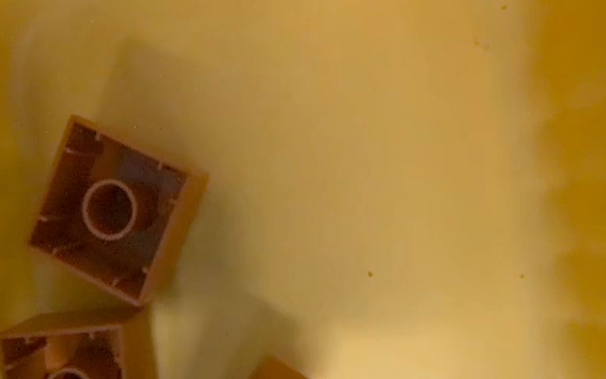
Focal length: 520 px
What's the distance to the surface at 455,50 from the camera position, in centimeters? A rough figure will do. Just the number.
14
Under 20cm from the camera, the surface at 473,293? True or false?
true
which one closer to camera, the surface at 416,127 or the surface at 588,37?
surface at 588,37
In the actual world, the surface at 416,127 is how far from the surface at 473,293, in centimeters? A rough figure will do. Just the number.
4
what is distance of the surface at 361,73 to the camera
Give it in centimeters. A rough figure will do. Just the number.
14
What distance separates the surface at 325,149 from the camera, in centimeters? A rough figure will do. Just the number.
14
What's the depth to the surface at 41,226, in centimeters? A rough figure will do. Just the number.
11
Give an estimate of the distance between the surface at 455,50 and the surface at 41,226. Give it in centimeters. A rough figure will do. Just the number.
11
